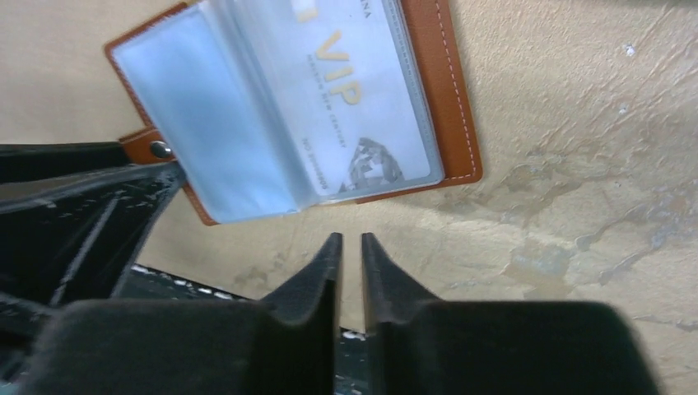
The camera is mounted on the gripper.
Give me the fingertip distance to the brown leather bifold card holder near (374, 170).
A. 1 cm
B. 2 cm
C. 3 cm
C
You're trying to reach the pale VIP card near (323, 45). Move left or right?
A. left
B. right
A
